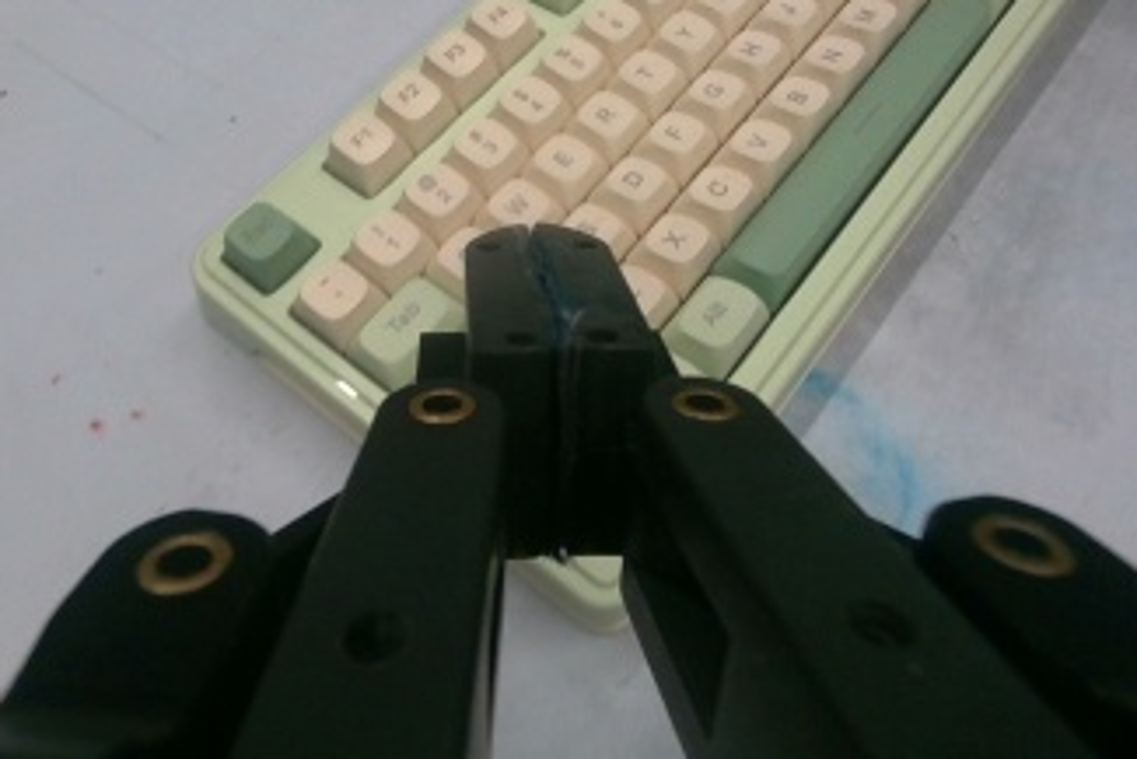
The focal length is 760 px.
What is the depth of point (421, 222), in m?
0.19
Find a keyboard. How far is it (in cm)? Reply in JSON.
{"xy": [715, 85], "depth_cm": 20.5}
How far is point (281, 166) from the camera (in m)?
0.26
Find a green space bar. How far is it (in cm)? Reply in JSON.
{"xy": [764, 260], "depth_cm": 17.8}
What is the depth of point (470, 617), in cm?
5.3
